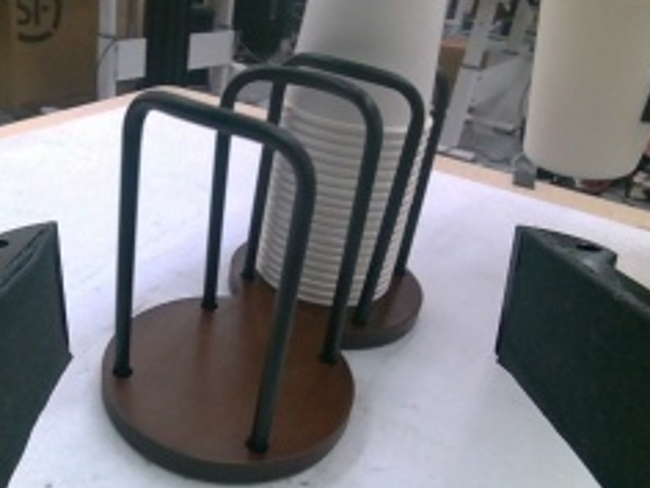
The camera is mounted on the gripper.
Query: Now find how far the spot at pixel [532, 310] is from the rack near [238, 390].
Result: 6.4 inches
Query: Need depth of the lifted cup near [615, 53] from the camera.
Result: 11.0 inches
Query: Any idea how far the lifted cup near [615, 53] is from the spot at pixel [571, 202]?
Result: 12.4 inches
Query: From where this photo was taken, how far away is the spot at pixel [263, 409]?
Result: 8.2 inches
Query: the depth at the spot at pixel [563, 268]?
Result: 3.8 inches
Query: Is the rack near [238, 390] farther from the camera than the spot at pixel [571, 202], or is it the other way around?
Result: the spot at pixel [571, 202]
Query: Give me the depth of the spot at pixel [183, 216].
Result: 15.8 inches
